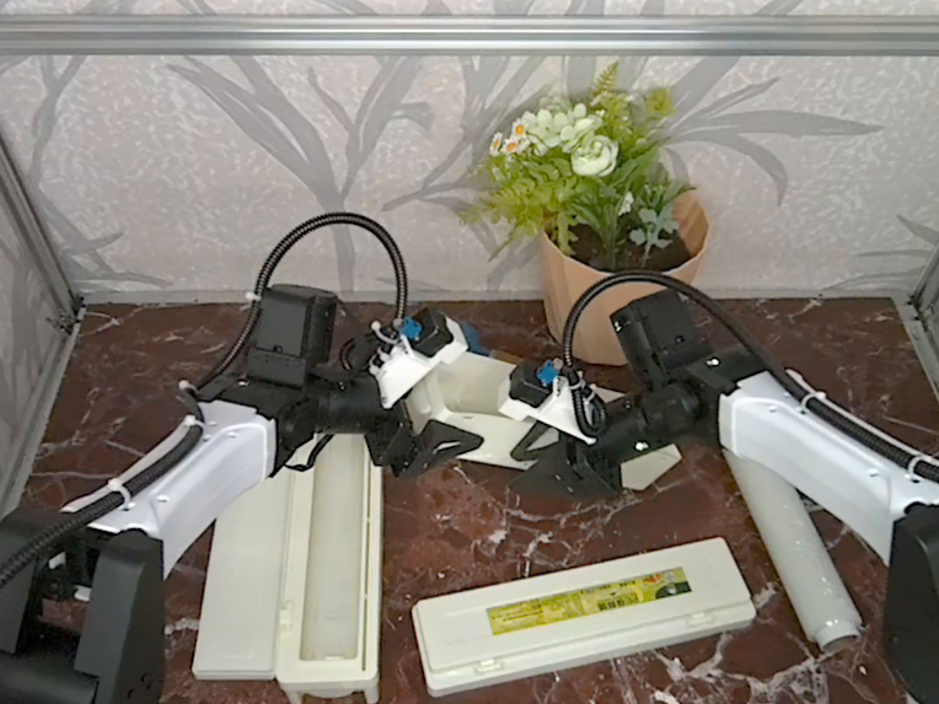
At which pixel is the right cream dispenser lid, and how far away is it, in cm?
(622, 606), 91.4 cm
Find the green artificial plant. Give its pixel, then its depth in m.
(601, 170), 0.937 m
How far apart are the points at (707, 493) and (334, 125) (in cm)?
61.1
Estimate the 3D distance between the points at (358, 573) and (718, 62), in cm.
68.3
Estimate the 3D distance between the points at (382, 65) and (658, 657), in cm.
70.0
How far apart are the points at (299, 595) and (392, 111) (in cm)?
56.0
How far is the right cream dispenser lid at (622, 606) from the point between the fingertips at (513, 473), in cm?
18.2
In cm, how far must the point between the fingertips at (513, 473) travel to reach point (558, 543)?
15.9
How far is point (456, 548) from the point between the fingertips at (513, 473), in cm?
16.0
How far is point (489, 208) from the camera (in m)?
1.062
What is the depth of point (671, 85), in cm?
103.4
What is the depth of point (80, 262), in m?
1.218
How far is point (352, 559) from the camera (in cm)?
90.5
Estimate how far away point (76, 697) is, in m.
0.488
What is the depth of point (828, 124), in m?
1.076
